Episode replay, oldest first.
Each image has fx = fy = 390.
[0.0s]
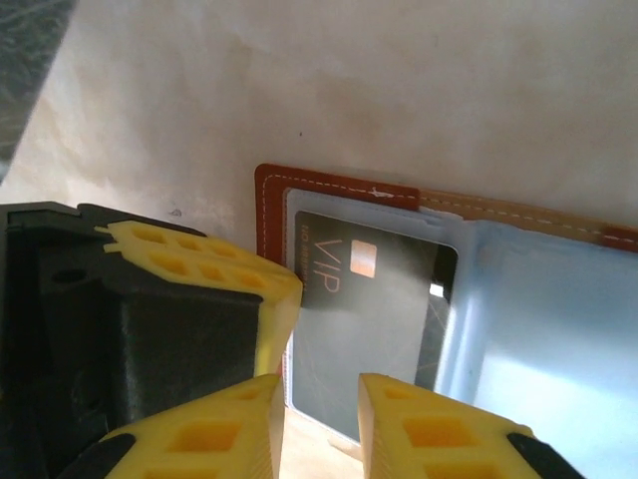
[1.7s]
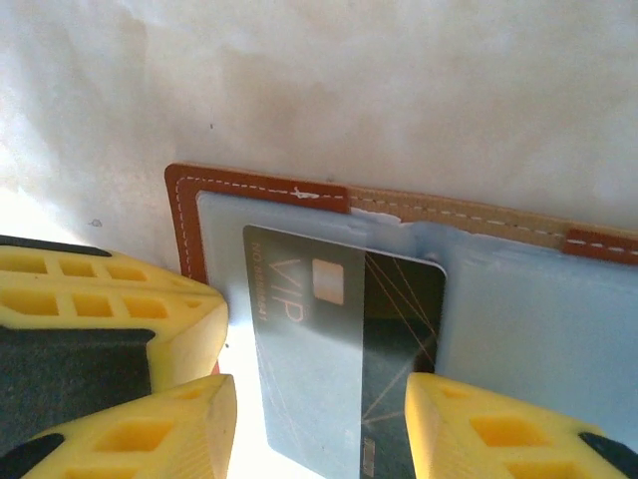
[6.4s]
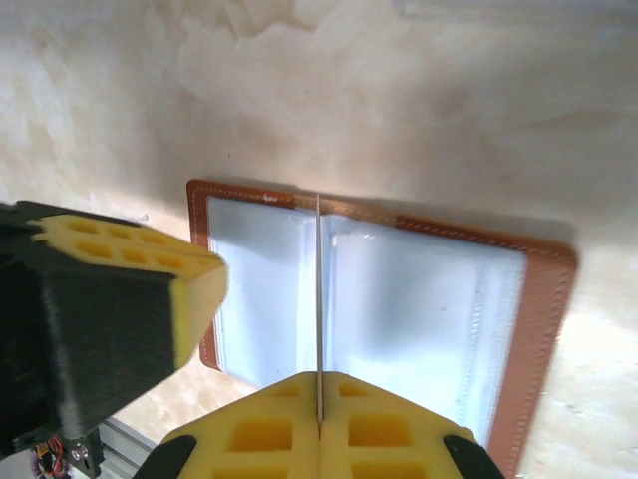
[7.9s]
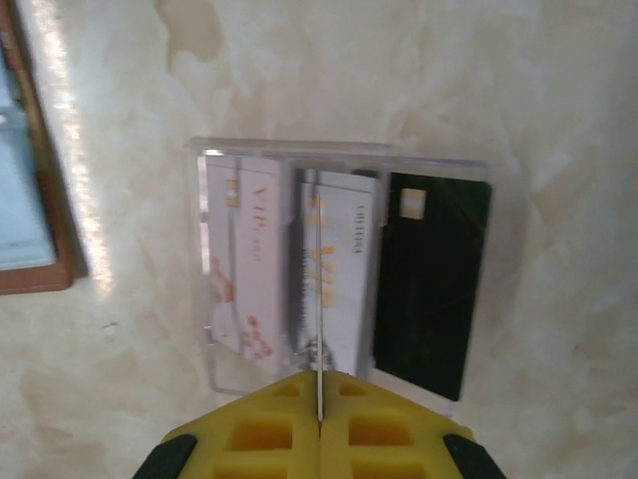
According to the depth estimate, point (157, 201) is 7.5 inches from the camera.
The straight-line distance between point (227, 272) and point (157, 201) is 2.0 inches.
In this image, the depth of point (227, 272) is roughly 7.0 inches.
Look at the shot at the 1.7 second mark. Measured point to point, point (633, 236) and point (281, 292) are 3.0 inches apart.
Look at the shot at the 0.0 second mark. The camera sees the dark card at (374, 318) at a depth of 4.8 inches.
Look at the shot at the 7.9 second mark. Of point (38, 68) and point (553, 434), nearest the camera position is point (38, 68).
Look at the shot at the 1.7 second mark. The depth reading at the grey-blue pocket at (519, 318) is 3.1 inches.
